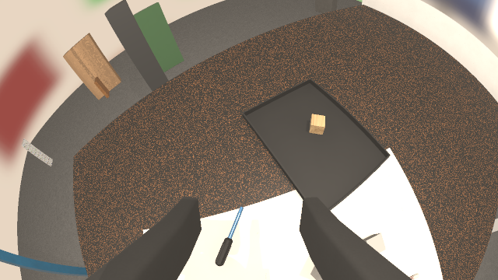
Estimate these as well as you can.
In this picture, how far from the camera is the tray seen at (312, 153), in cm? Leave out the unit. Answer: 30.0
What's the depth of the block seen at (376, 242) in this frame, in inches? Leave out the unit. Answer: 7.3
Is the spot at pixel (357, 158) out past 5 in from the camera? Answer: yes
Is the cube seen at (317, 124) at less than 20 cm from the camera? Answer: no
